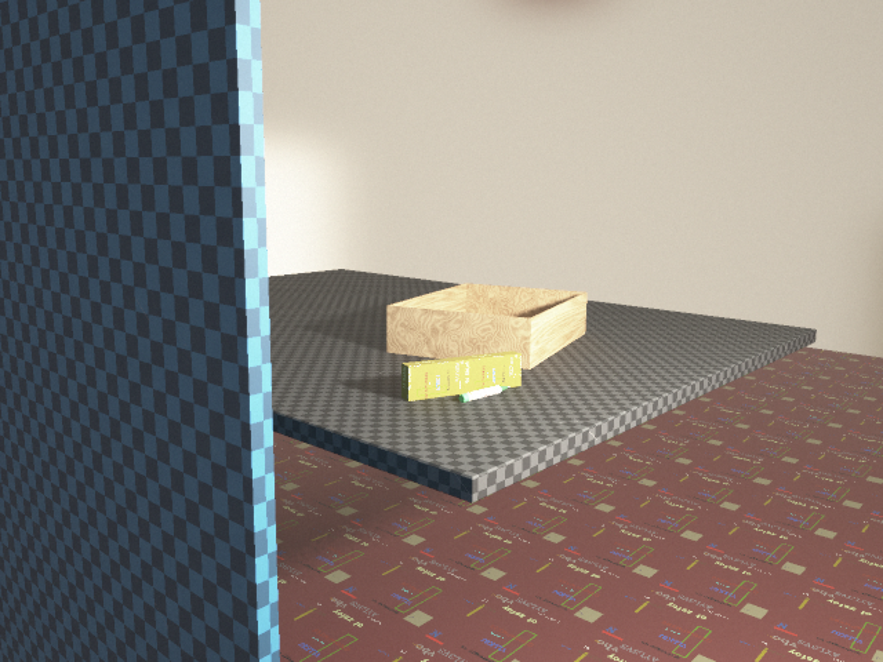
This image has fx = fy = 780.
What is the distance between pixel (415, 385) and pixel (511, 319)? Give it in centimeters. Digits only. 26
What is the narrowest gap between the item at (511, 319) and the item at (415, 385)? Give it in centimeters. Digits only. 10
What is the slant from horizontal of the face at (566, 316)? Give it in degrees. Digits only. 90
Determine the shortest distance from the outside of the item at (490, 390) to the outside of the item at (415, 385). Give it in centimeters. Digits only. 1
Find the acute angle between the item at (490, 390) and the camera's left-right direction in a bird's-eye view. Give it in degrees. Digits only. 43
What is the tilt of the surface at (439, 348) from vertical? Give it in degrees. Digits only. 0
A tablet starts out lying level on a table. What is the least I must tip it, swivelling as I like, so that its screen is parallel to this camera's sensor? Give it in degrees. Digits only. 79
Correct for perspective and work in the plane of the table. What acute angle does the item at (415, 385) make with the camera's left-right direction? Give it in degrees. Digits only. 28
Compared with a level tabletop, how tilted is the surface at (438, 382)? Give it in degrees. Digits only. 90
